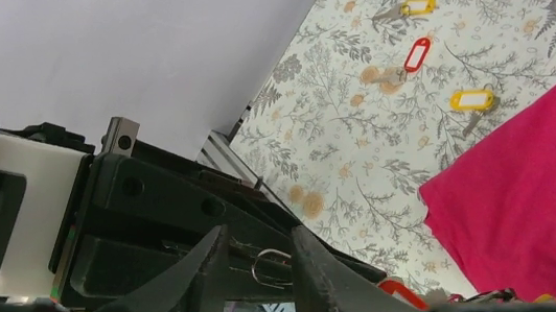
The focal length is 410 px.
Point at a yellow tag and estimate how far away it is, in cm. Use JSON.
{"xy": [465, 99], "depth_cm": 46.2}
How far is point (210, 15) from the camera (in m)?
0.71
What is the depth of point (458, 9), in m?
0.50
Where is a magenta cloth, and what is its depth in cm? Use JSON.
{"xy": [510, 209], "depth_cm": 38.3}
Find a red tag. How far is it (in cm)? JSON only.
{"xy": [421, 46], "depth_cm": 52.6}
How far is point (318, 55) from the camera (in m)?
0.66
